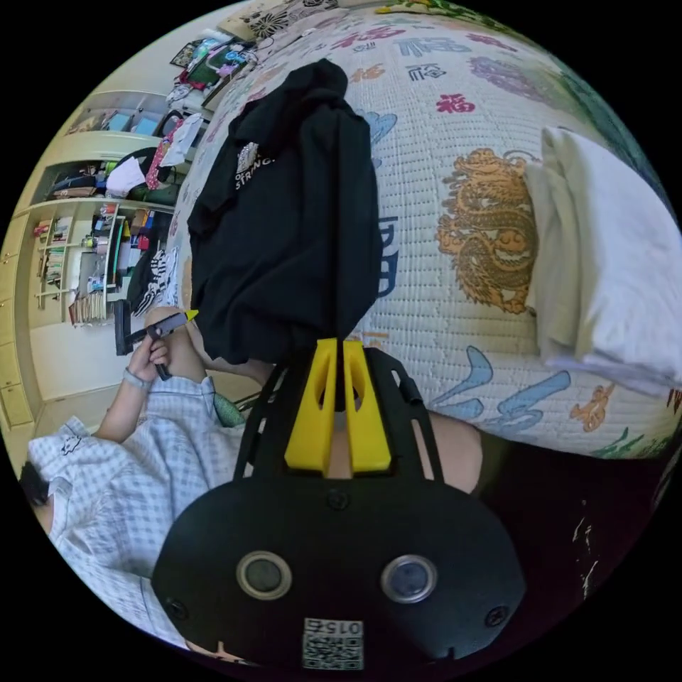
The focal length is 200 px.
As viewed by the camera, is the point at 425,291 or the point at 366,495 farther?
the point at 425,291

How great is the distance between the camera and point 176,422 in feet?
0.98

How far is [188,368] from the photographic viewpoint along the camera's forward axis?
0.44 meters

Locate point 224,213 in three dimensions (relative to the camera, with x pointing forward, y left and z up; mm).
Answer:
(299, 231, 258)

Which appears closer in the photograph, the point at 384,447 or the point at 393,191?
the point at 384,447

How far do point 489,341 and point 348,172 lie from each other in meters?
0.21

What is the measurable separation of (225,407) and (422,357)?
0.43 m

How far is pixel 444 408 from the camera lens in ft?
0.57

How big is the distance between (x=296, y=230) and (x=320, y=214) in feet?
0.13

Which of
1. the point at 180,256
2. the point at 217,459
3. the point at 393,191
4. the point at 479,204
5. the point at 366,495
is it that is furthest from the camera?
the point at 180,256

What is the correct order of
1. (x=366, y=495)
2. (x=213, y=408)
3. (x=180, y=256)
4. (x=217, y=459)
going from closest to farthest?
(x=366, y=495)
(x=217, y=459)
(x=213, y=408)
(x=180, y=256)

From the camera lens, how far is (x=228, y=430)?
349mm

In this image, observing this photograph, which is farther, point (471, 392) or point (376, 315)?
point (376, 315)

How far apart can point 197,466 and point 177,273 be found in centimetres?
60.5

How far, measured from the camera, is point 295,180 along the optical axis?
213 millimetres

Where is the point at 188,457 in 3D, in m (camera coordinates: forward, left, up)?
(0.245, 0.260, -0.188)

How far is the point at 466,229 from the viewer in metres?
0.14

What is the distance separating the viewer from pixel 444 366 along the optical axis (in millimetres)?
165

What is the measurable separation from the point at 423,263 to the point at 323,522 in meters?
0.19

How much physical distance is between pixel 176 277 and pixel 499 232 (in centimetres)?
80.8

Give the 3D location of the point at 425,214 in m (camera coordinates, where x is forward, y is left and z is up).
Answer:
(0.153, -0.077, 0.123)

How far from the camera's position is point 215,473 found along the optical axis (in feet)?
0.80

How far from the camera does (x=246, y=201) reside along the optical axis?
262mm
